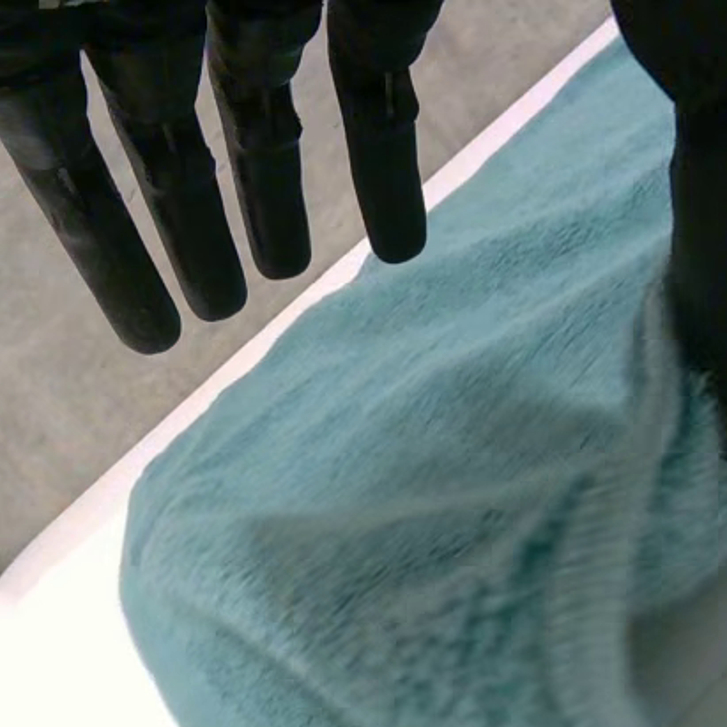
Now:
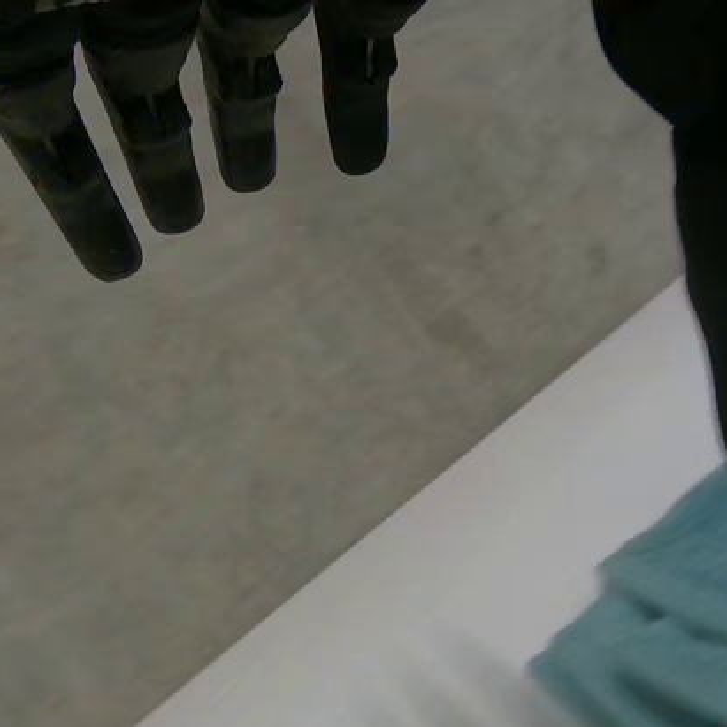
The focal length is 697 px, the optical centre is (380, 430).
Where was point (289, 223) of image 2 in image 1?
out of view
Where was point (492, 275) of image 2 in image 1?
out of view
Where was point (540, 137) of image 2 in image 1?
out of view
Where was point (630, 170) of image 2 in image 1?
out of view
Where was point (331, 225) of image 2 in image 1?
out of view
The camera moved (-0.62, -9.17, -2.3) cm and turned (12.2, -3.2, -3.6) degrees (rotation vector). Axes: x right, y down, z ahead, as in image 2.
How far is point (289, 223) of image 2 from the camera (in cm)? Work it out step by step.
Match in image 1: out of view, so can't triangulate
Estimated depth ≈ 63.0 cm
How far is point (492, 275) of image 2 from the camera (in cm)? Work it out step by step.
Match in image 1: out of view, so can't triangulate
Estimated depth ≈ 68.3 cm
